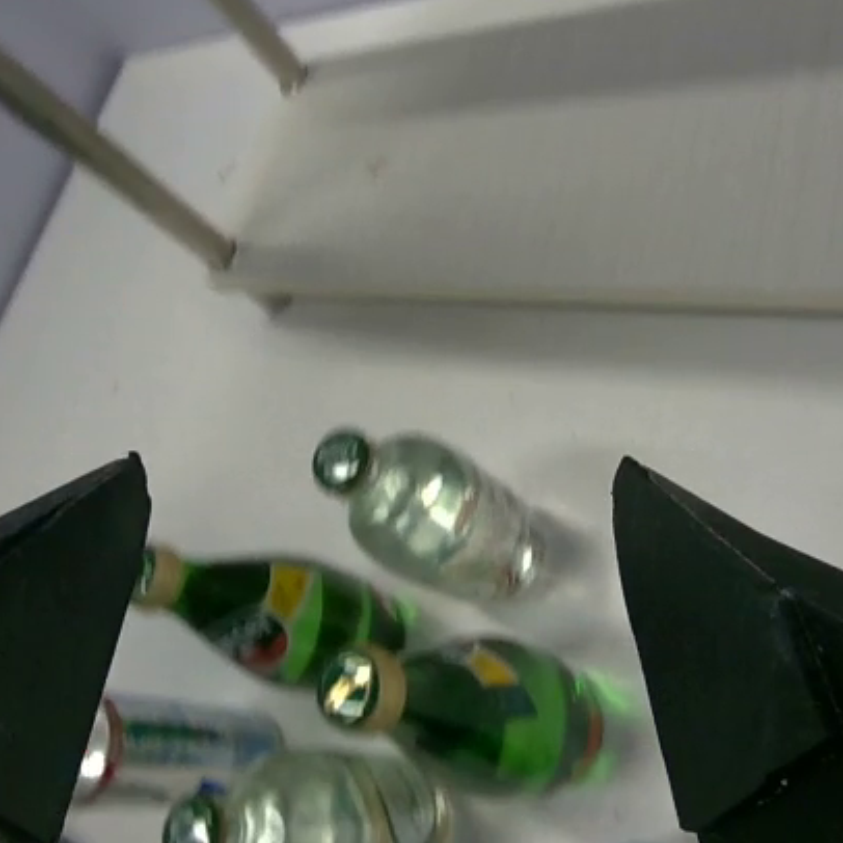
Input: What depth would a depth sensor at the camera report for the can at pixel <154, 748>? Answer in millimetres. Roughly is fine.
Output: Close to 396 millimetres.
Input: What's the minimum gripper opening that fits around the green cap at pixel <343, 451>? Answer in millimetres. Roughly is fine.
Output: I'd estimate 26 millimetres.
Input: Tell me how far into the scene the dark green bottle at pixel <279, 617> sits, measured from the camera. Answer in millimetres. Roughly is fine.
Output: The depth is 379 millimetres.
Input: Checking: how far is the green cap at pixel <343, 451> from my camera right now? Answer in millimetres. Roughly is fine.
Output: The camera is 330 millimetres from the green cap at pixel <343, 451>.
